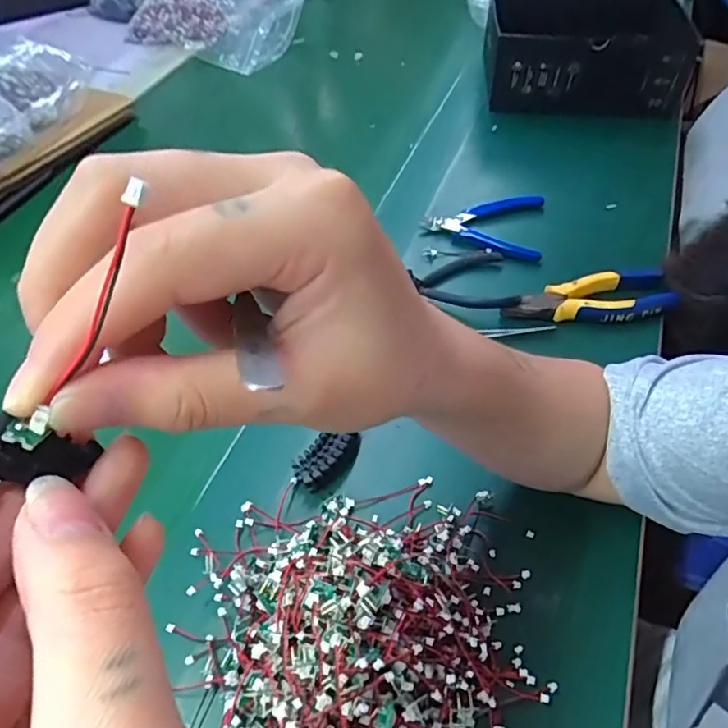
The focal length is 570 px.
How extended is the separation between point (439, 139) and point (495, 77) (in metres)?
0.127

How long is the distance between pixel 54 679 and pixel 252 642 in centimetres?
24.9

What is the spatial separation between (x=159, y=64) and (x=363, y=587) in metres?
0.873

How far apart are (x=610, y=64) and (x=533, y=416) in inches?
23.41

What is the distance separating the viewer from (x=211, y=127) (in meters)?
1.182

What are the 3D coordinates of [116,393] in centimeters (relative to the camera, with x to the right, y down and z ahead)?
(-5.4, 0.7, 12.9)

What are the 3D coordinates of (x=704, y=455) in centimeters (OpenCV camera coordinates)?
(16.7, 4.5, 26.7)

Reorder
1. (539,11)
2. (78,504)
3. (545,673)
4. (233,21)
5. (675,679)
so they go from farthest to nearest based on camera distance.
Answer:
(233,21) → (539,11) → (675,679) → (545,673) → (78,504)

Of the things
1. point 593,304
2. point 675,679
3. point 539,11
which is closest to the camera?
point 675,679

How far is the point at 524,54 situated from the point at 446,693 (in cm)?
68.8

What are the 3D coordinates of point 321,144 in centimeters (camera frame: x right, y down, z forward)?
(-8.4, -44.8, 119.3)

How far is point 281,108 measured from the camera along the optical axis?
1.117m

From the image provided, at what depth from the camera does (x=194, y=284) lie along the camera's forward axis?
0.418ft

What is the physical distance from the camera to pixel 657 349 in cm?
51.3

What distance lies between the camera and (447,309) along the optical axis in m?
0.517

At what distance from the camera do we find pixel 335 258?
0.449 feet

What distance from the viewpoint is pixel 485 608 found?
13.30 inches

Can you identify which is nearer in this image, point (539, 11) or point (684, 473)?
point (684, 473)

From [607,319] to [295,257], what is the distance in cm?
42.8

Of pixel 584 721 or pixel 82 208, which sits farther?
pixel 584 721

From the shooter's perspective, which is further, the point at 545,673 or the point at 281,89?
the point at 281,89

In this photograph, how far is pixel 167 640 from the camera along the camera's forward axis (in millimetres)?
340

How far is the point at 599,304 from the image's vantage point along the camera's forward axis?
1.607 feet
